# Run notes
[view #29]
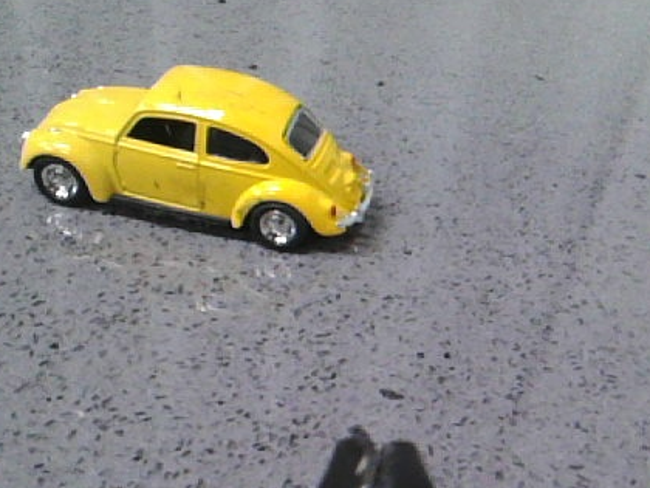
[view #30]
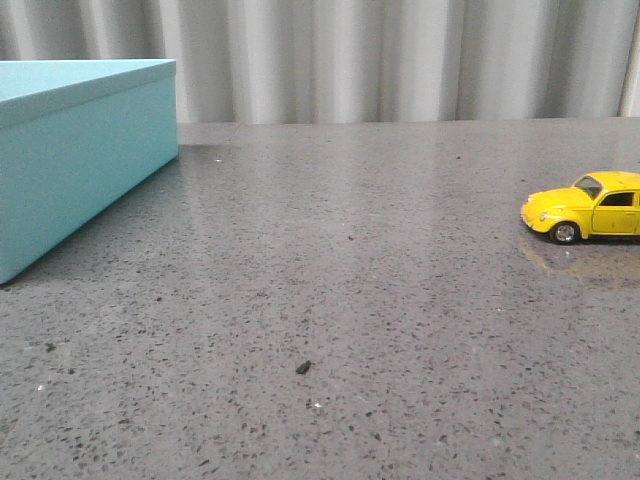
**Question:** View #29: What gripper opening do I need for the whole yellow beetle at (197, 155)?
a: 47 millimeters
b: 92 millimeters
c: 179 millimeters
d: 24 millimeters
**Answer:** a: 47 millimeters

